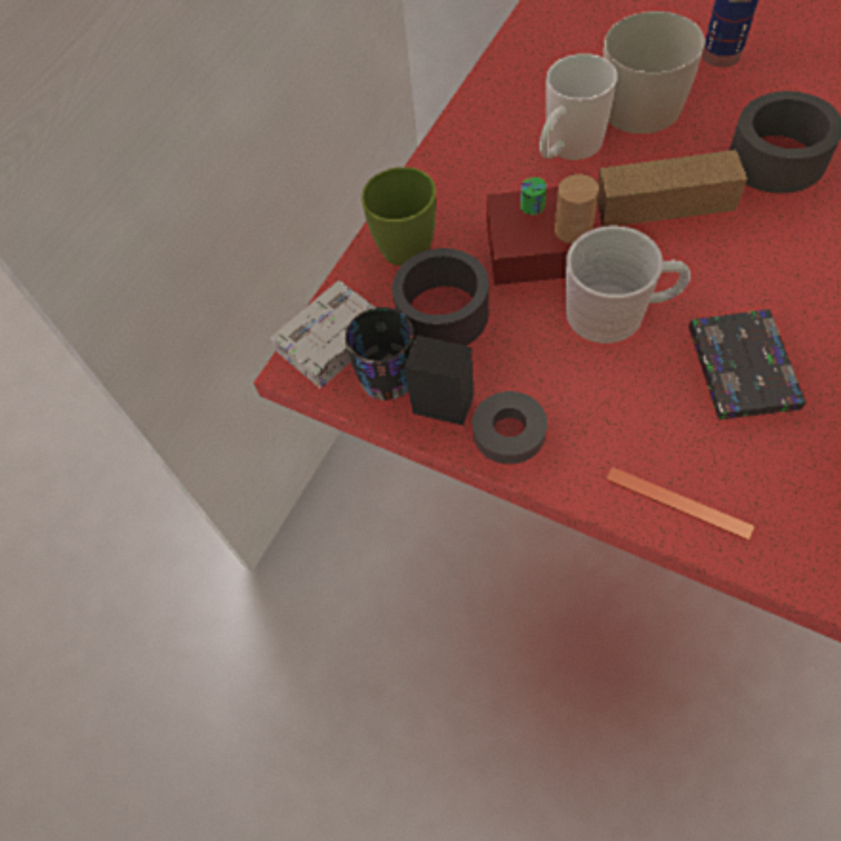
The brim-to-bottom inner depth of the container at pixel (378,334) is 0.06 m.
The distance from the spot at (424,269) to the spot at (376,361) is 0.15 m.
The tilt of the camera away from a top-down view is 31°.
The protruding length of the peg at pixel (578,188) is 0.06 m.
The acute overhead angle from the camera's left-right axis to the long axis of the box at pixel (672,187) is 4°.
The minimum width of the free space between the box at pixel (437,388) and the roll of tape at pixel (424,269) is 0.04 m.
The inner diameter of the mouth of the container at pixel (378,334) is 0.06 m.
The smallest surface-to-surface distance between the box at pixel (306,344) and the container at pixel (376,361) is 0.01 m.
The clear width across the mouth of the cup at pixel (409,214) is 0.07 m.
